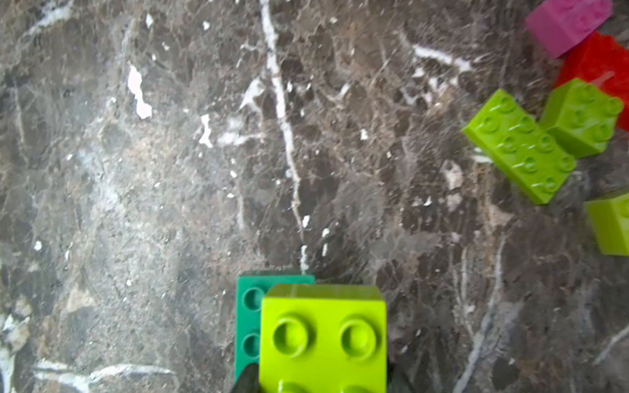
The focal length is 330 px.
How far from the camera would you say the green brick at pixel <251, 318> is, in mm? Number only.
131
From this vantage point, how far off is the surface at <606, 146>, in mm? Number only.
210
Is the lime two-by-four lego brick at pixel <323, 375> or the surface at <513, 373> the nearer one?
lime two-by-four lego brick at pixel <323, 375>
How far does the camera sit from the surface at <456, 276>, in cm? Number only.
19.7
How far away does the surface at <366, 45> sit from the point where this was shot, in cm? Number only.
20.6
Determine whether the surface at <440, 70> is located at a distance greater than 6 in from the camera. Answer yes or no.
Yes.
